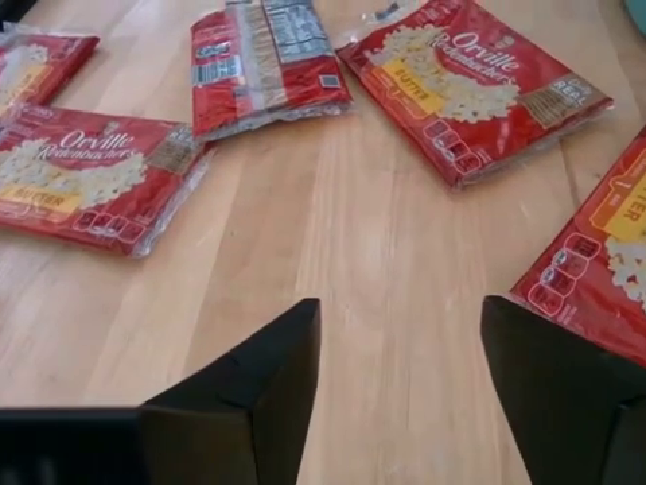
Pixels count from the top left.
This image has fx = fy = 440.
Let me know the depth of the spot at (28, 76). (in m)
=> 0.371
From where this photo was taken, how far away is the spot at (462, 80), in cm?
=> 25.8
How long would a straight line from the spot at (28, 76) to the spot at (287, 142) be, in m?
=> 0.242
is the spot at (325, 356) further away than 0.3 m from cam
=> No
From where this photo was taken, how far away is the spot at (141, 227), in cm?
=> 24.9
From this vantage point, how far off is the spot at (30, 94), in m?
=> 0.356
